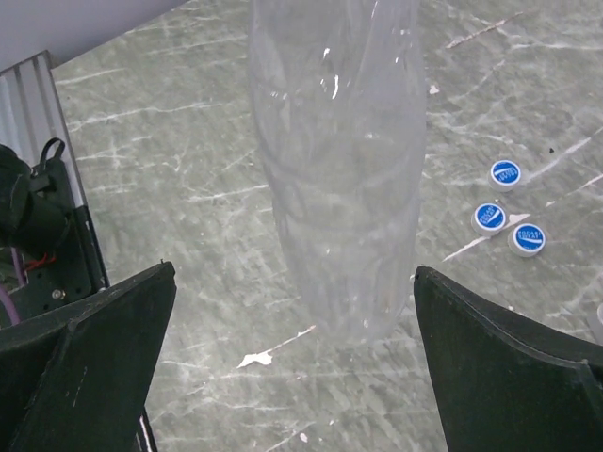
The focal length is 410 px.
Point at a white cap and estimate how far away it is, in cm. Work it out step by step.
Pixel: (487, 220)
Endpoints: (476, 232), (500, 207)
Span in pixels = √((500 - 476)² + (232 - 207)²) = 35 px
True span ≈ 3.4 cm
Depth = focal length × true span / span in pixels = 410 × 3.4 / 35 = 39.8 cm
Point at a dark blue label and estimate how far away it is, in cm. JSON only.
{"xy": [504, 169], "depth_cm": 41.8}
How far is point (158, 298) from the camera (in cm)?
13.6
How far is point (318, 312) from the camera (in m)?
0.411
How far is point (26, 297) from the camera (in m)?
0.456
